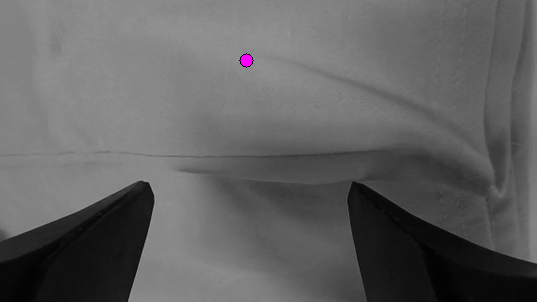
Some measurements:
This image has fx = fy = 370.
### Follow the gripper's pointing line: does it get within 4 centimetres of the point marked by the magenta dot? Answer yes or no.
yes

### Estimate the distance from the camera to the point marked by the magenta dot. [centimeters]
15.5

